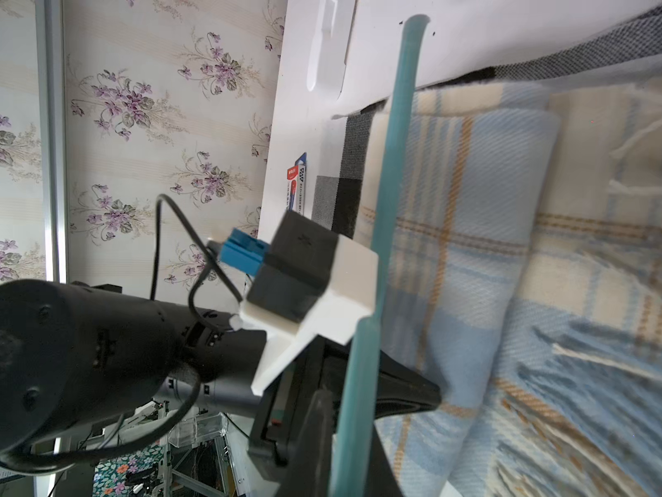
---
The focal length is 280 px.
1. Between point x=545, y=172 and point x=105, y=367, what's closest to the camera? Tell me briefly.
point x=105, y=367
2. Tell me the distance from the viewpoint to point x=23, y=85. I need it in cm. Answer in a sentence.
The camera is 49 centimetres from point x=23, y=85.
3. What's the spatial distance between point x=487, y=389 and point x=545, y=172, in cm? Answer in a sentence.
My estimate is 13 centimetres.
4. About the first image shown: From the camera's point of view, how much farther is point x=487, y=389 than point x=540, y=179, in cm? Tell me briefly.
3 centimetres, approximately.
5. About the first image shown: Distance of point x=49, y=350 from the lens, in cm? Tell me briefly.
Approximately 10 centimetres.
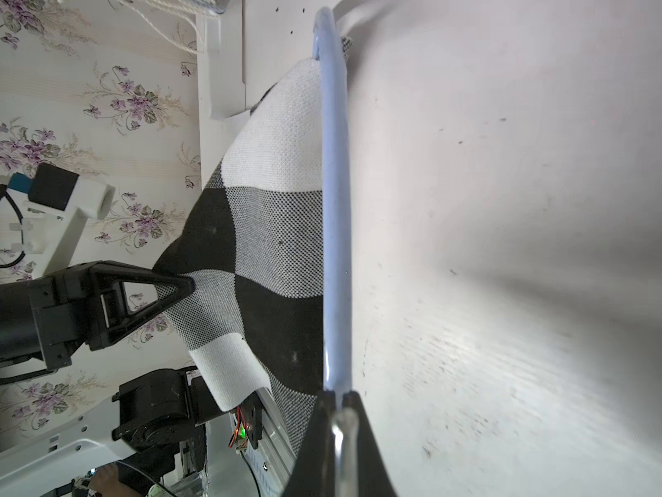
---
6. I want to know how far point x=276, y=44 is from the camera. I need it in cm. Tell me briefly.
Close to 28 centimetres.
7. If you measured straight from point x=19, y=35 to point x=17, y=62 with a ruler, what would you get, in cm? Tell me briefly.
Around 4 centimetres.
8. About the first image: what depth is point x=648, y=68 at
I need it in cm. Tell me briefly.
Looks like 14 centimetres.
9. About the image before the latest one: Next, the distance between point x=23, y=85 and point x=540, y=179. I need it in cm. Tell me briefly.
Somewhere around 77 centimetres.
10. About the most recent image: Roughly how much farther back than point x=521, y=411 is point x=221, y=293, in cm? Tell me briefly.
Approximately 15 centimetres.
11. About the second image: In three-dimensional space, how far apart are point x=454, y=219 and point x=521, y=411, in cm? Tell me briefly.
Just about 8 centimetres.
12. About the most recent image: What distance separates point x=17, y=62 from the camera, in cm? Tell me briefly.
Approximately 48 centimetres.
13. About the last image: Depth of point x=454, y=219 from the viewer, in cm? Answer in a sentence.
It's roughly 13 centimetres from the lens.
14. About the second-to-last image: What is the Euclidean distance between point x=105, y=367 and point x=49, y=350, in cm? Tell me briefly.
Roughly 2 centimetres in a straight line.
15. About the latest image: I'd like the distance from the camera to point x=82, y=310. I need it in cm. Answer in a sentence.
The depth is 22 centimetres.
